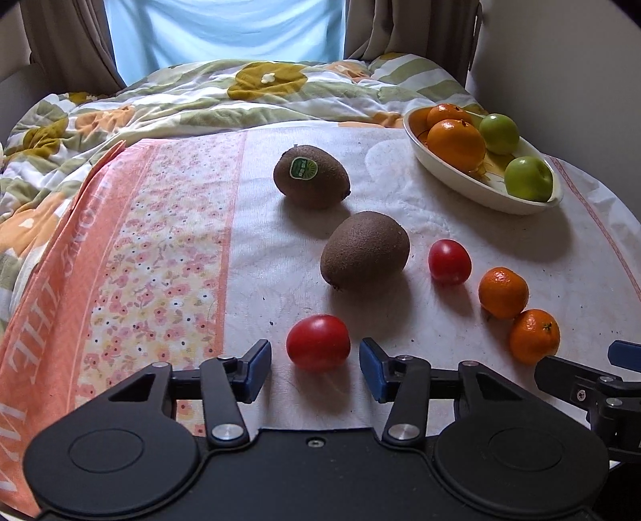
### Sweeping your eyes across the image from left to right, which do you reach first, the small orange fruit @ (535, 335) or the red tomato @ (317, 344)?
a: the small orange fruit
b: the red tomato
b

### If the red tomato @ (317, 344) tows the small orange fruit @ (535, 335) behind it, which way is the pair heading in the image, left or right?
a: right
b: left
b

